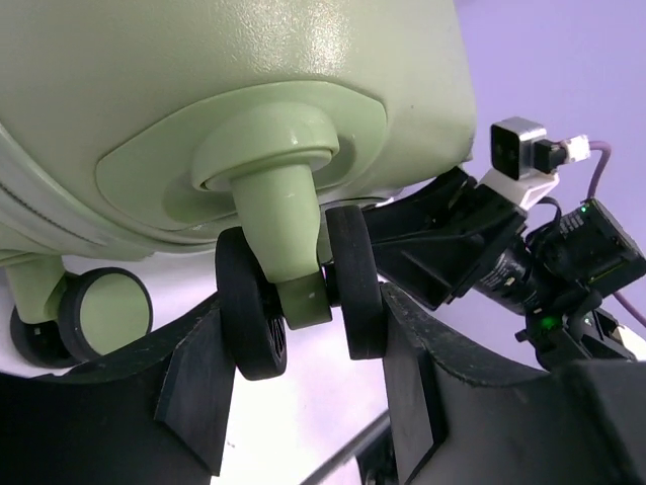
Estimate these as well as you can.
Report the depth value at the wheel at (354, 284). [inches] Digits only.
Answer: 5
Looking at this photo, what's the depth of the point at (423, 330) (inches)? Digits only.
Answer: 4
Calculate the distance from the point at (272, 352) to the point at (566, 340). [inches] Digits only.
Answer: 12
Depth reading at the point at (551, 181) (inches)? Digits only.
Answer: 12
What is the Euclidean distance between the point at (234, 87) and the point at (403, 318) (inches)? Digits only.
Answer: 3
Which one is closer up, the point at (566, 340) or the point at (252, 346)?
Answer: point at (252, 346)
